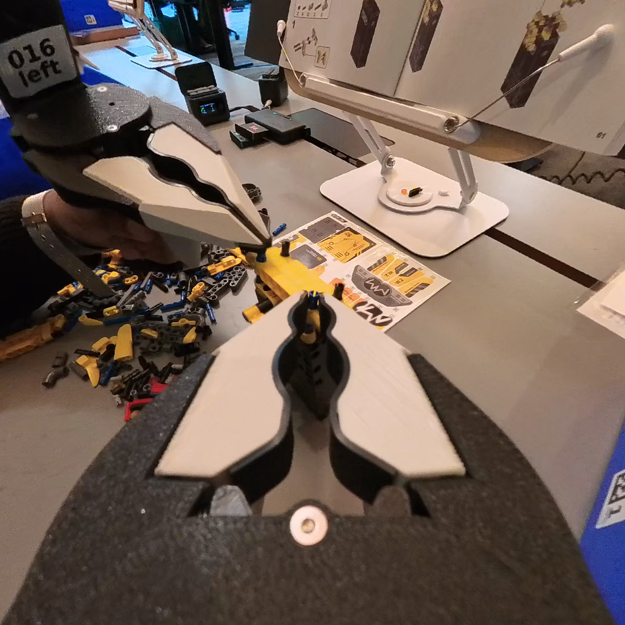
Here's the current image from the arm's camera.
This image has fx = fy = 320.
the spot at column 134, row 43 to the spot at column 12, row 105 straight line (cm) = 183.1
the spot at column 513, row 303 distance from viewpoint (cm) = 31.2
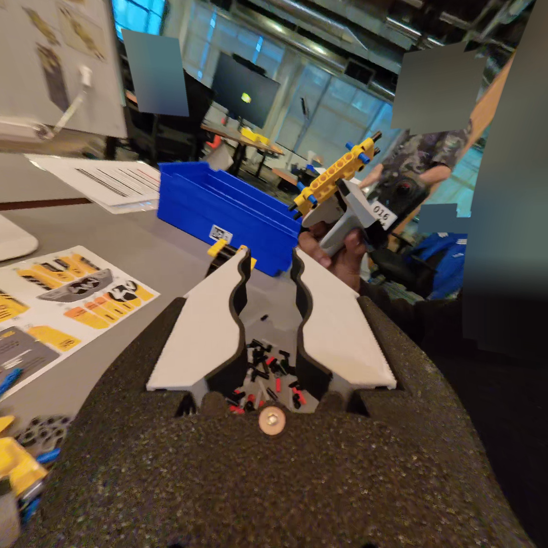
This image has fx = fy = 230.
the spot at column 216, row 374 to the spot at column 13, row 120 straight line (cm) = 27.9
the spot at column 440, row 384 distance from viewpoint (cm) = 6.3
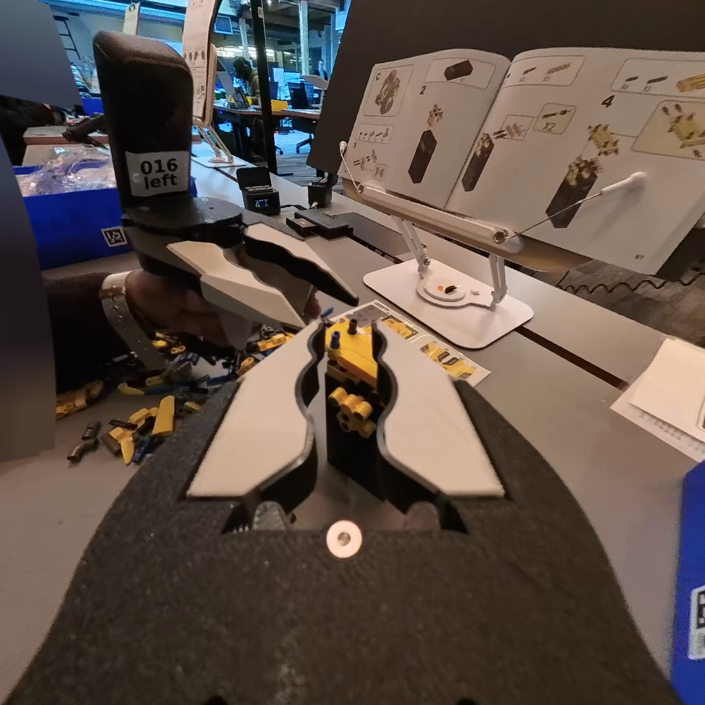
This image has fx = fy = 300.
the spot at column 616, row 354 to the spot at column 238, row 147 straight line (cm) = 569.3
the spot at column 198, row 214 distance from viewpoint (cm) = 20.4
